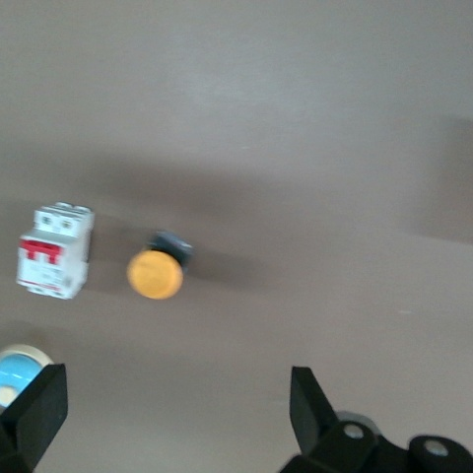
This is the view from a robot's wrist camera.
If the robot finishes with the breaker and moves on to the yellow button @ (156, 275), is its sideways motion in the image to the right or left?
right
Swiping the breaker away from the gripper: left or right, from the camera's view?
left
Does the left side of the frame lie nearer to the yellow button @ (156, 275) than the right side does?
yes
